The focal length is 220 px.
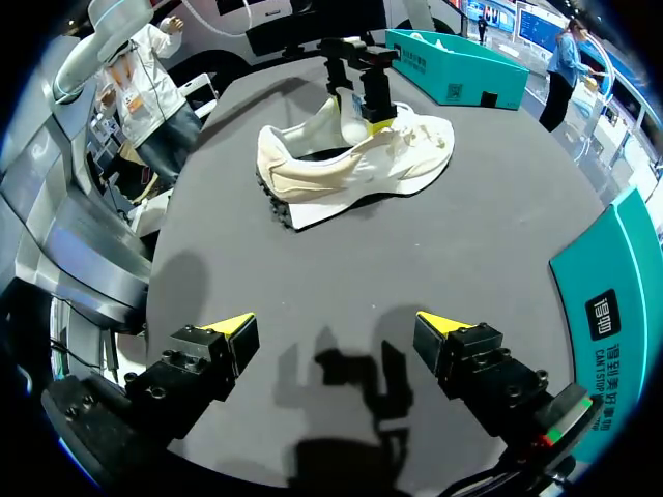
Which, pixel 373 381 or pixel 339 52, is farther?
pixel 373 381

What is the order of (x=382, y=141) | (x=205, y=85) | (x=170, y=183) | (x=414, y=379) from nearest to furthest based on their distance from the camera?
1. (x=414, y=379)
2. (x=382, y=141)
3. (x=170, y=183)
4. (x=205, y=85)

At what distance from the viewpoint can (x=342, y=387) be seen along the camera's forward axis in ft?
0.591

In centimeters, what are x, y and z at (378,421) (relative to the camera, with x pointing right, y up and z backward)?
(4.2, -18.0, -15.6)

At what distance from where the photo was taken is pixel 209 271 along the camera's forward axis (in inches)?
10.44

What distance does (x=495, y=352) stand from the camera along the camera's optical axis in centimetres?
6.2

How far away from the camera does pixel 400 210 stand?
0.890ft

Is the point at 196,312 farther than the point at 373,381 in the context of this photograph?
Yes

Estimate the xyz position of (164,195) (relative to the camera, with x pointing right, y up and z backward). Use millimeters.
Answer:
(-749, 188, -730)

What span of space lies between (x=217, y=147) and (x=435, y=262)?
0.491 meters

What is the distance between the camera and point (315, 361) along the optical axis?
0.646ft

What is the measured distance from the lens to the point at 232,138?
428 mm

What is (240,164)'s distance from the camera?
0.369 metres

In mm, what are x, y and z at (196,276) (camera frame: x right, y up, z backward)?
(-198, -55, -263)

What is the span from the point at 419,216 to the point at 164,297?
388mm

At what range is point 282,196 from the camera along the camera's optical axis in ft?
0.805

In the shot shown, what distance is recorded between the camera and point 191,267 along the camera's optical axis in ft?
0.894

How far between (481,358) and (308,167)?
0.211 meters

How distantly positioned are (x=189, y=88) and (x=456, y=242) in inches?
94.81

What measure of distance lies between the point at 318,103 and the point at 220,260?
1.343 ft

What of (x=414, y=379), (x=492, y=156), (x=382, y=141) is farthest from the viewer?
(x=492, y=156)

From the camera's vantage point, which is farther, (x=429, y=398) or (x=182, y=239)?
(x=182, y=239)
